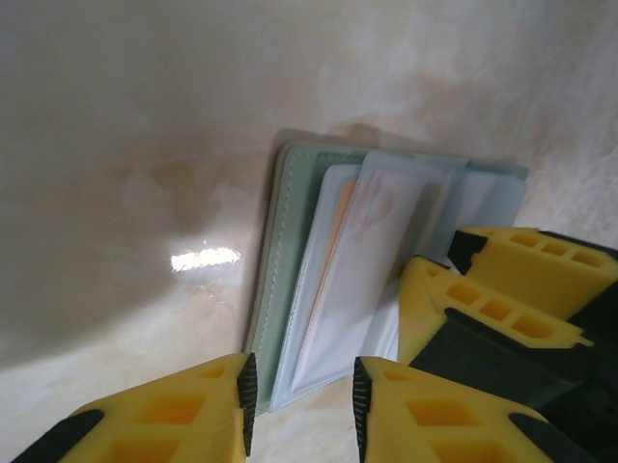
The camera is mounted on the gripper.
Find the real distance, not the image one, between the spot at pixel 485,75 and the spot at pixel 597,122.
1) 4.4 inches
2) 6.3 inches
2)
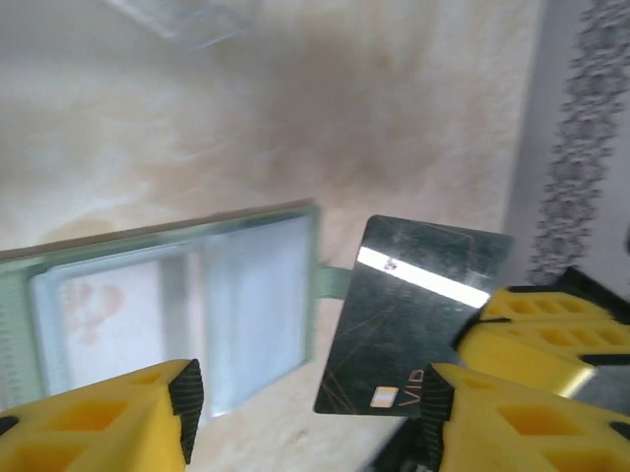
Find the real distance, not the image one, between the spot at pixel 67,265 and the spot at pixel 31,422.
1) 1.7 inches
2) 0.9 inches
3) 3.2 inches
3)
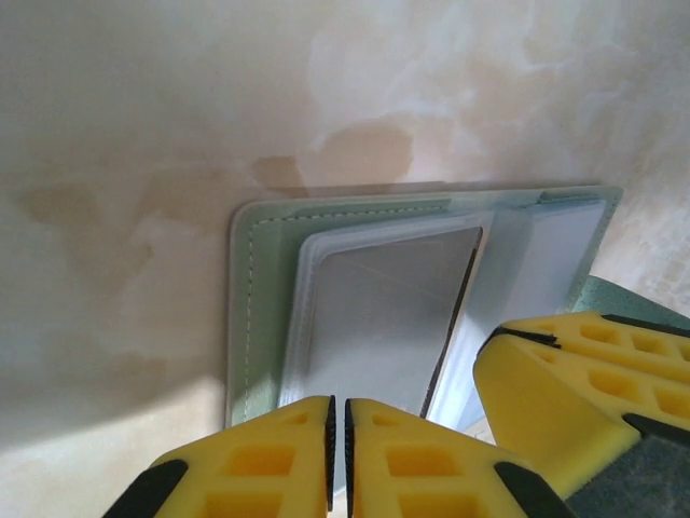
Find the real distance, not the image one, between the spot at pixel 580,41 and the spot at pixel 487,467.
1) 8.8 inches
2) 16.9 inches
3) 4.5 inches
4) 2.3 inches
3)
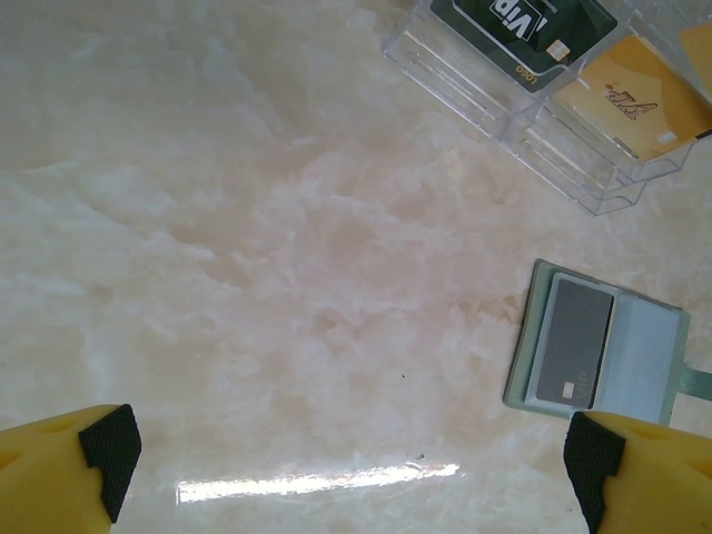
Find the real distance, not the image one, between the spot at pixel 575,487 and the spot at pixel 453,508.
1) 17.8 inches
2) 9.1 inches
2)
